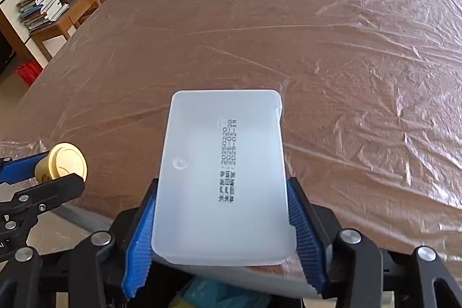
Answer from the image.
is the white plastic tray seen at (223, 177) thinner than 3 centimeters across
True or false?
False.
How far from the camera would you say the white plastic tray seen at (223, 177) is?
I'd estimate 107 millimeters.
